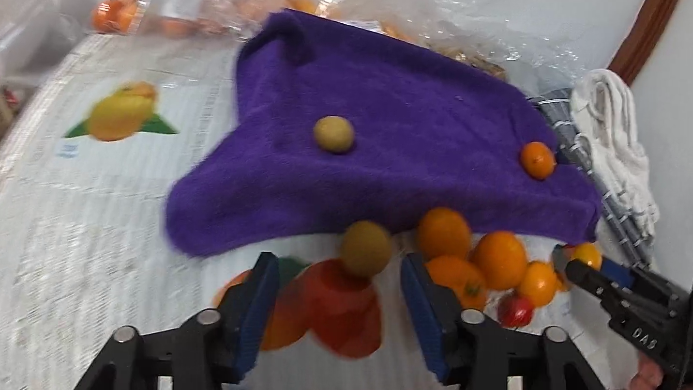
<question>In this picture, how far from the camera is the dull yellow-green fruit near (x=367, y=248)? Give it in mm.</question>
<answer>140 millimeters</answer>
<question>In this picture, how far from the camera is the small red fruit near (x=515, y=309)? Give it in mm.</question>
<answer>144 millimeters</answer>
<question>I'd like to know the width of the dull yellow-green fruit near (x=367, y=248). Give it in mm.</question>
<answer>25 millimeters</answer>
